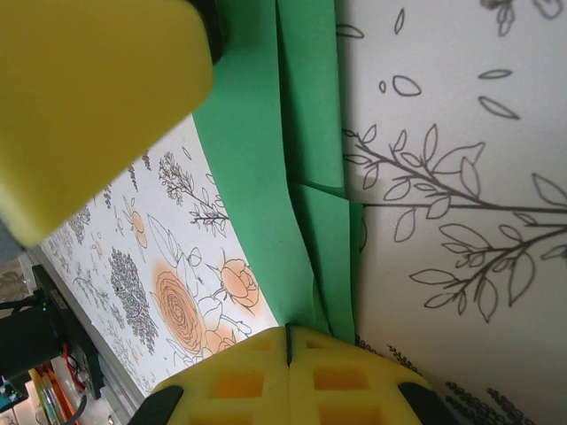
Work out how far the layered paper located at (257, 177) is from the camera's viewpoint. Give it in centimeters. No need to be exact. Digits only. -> 8
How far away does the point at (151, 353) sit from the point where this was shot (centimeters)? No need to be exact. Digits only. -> 20
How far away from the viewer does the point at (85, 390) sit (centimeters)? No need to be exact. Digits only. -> 39
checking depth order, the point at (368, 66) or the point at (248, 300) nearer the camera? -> point at (368, 66)
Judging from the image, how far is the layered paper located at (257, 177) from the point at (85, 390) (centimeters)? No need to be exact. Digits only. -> 44
